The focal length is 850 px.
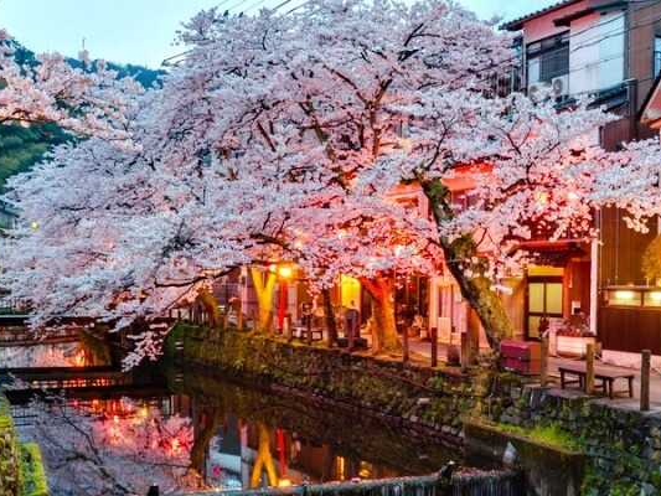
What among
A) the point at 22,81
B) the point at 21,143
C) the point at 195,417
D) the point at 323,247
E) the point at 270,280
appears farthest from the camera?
the point at 21,143

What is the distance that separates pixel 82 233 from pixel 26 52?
27643 mm

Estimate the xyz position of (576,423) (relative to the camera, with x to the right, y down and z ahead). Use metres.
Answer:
(4.45, 3.18, 15.16)

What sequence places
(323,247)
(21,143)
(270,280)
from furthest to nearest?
(21,143) > (270,280) > (323,247)

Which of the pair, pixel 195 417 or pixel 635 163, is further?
pixel 195 417

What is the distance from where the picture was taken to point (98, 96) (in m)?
14.9

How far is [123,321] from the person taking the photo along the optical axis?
24.4m

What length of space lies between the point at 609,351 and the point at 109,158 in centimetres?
1847

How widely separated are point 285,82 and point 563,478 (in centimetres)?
1147

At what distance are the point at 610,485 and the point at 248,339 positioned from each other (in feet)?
63.7

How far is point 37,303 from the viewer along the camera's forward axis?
30.8 metres

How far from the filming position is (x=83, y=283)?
71.2ft

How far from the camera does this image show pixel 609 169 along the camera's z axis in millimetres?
18595

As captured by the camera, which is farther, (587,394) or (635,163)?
(635,163)

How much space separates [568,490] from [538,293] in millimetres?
13512

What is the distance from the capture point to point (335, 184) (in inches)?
867

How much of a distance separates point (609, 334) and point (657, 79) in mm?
6461

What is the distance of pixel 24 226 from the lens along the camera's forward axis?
1921 inches

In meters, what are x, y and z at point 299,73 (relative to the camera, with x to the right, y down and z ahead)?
(-0.75, -4.25, 20.82)

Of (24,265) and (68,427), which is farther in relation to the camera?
(24,265)

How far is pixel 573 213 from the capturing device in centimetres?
1926

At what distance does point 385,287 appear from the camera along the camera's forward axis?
78.3ft

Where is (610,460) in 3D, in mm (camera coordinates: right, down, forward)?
(4676, 3552, 13929)
